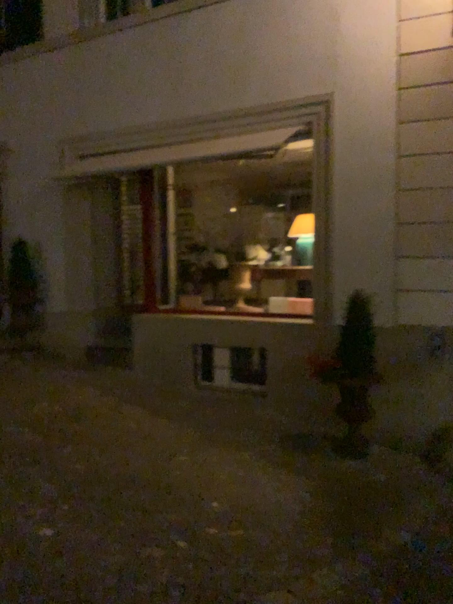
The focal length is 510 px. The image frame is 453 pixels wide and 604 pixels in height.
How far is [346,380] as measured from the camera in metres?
4.57

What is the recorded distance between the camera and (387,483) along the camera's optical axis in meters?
4.17

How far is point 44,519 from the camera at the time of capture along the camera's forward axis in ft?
10.4

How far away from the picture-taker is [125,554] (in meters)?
2.90

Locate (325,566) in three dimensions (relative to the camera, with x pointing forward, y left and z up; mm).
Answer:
(2982, -586, -1586)

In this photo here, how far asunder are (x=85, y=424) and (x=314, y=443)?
2129 millimetres

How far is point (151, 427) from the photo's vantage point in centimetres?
475

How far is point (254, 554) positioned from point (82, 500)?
1.21 meters

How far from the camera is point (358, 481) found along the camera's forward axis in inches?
163

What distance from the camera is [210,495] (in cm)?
361

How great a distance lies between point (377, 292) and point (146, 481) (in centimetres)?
265

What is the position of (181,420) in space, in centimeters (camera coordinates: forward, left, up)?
(500, 43, -122)

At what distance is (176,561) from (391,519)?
1.63m

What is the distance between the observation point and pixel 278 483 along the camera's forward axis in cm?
391

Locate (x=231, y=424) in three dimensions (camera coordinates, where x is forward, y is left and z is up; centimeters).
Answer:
(498, -6, -127)

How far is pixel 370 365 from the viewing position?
15.0ft
